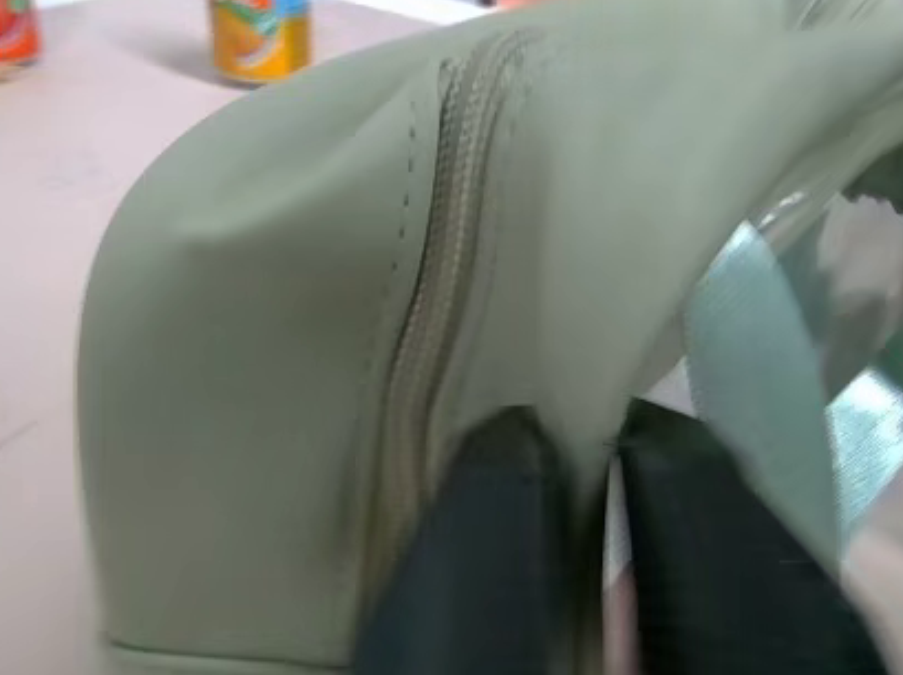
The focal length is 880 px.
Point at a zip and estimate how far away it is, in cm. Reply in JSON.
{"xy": [475, 84], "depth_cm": 10.3}
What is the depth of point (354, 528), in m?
0.12
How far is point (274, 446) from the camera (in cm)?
11.7
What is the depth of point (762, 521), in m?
0.07
